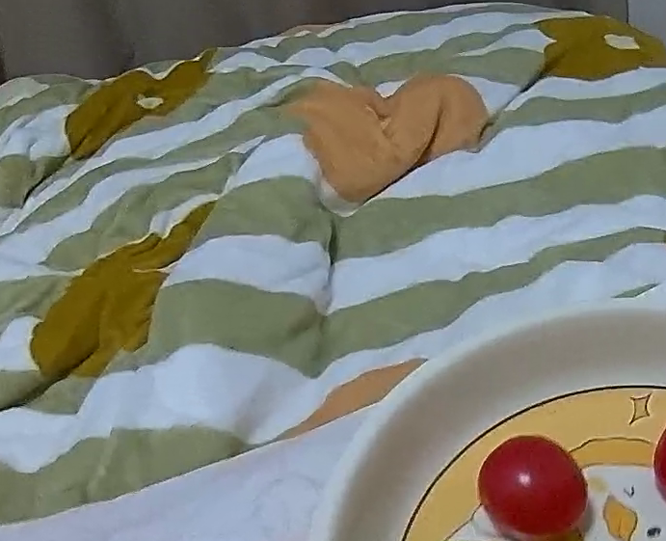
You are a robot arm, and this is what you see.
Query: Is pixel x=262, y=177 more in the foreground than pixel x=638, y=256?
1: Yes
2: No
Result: 2
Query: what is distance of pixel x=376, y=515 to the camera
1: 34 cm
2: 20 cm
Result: 2
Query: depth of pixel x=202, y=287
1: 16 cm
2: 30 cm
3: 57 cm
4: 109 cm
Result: 3
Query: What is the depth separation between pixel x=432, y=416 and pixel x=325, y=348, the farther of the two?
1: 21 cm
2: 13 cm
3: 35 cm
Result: 3
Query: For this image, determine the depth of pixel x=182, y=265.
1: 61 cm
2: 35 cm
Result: 1
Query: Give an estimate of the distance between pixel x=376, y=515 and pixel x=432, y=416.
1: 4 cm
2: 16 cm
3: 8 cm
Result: 1
